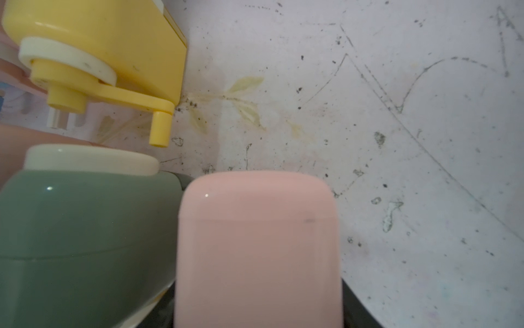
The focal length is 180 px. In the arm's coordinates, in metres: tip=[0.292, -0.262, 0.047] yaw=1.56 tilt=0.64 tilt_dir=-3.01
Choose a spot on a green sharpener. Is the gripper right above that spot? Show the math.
Green sharpener: pixel (79, 227)
Spot straight below the gripper: (264, 243)
Offset right in the image ≈ -0.058 m
Offset up in the image ≈ 0.022 m
Image right, in the arm's axes = (cos(yaw), sin(yaw)) = (cos(1.56), sin(1.56)) = (0.011, 1.000)
Image up, in the arm's axes = (-sin(yaw), cos(yaw)) = (-1.000, 0.011)
Move = offset right × image right + offset up × image up = -0.058 × (0.011, 1.000) + 0.022 × (-1.000, 0.011) = (-0.023, -0.058) m
Goal = tip + move = (0.292, -0.262) + (-0.023, -0.058) = (0.269, -0.320) m
Length of the move = √((-0.023)² + (-0.058)²) = 0.062 m
Lined up (within 0.02 m)? 0.062 ≥ 0.02, so no
